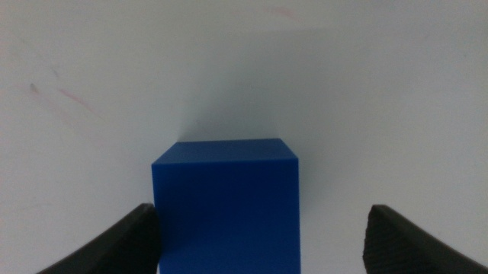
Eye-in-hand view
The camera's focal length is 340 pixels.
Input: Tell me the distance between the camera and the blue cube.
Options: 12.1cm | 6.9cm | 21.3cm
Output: 12.1cm
